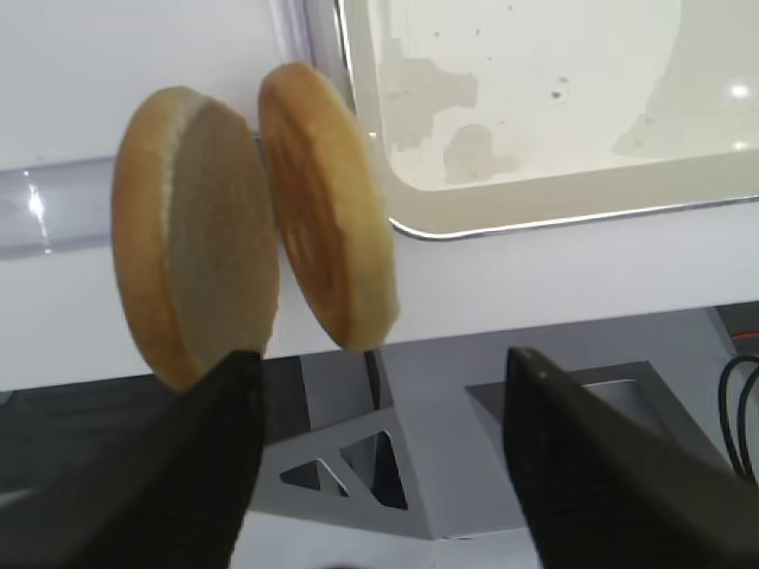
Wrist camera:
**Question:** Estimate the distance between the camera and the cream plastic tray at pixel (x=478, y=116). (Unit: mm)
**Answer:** 216 mm

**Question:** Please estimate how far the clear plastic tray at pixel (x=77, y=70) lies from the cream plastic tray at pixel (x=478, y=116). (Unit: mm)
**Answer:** 142 mm

